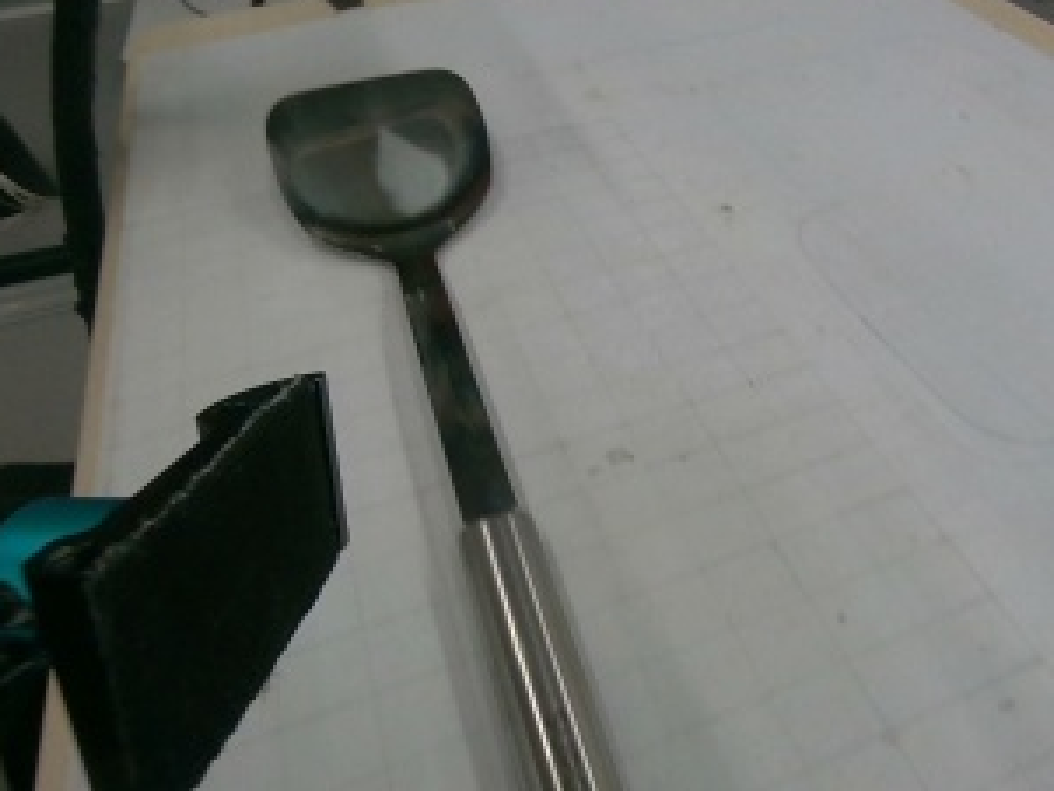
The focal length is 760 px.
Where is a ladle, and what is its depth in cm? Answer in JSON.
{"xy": [379, 152], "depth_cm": 33.4}
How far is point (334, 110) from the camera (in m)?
0.343
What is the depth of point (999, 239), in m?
0.324
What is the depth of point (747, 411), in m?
0.262
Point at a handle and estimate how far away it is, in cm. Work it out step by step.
Location: (551, 705)
Opposite edges: (500, 670), (576, 645)
Size in pixels = √((576 − 500)² + (670 − 645)²) = 80 px
True size ≈ 2.1 cm
Depth = focal length × true size / size in pixels = 760 × 2.1 / 80 = 19.9 cm
